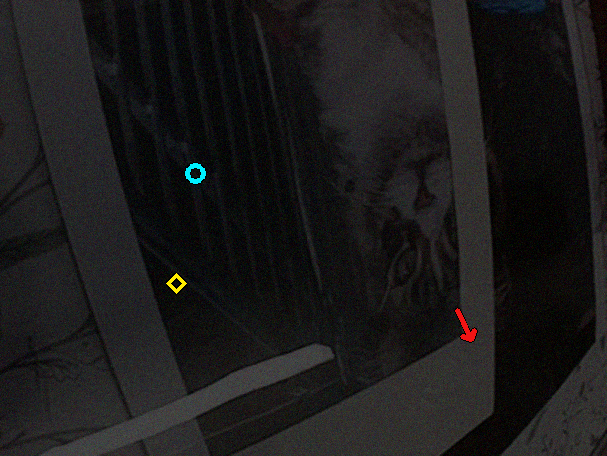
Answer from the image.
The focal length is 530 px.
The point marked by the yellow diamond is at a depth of 13 cm.
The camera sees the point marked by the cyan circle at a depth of 13 cm.
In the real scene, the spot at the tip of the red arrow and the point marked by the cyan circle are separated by 14 cm, point to point.
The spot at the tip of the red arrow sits 21 cm from the camera.
